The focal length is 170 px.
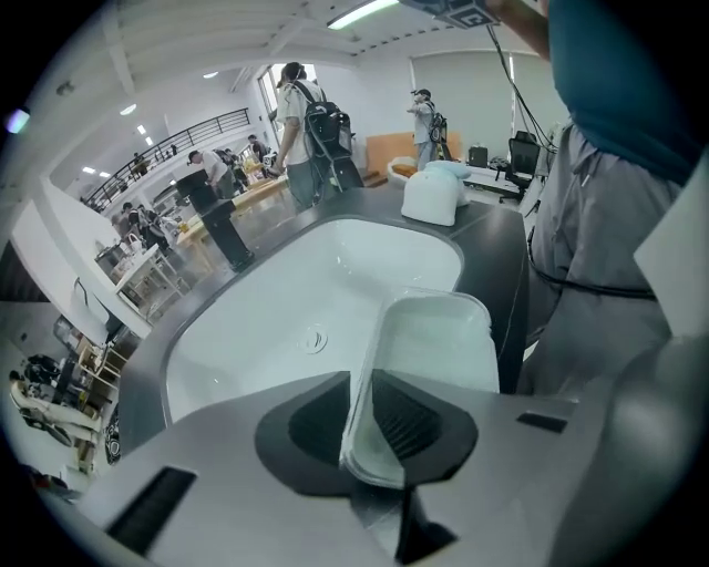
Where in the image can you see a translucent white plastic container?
(439, 343)

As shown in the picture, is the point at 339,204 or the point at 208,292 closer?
the point at 208,292

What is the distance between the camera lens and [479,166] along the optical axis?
207.5 cm

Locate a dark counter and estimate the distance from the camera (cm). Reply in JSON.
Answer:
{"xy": [504, 260], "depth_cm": 18.1}

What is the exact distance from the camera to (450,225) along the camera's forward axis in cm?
24.7

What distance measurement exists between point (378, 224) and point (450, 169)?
0.164 metres

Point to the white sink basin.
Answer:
[265,333]

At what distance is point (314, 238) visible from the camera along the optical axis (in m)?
0.333

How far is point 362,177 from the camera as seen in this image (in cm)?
306.7

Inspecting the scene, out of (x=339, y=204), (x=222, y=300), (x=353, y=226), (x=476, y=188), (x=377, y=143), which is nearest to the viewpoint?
(x=222, y=300)

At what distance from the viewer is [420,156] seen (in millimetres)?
1887

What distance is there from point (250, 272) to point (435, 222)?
33.5cm

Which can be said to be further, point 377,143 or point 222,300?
point 377,143

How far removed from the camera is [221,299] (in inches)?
9.51

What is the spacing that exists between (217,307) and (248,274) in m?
0.081

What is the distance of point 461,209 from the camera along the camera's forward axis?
11.10 inches

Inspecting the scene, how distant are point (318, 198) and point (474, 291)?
122.8 centimetres

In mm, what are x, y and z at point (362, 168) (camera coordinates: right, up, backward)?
(130, 2770, -3441)

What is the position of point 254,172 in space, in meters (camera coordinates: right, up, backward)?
(-1.016, 1.128, -1.296)

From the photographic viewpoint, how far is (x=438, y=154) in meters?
1.801
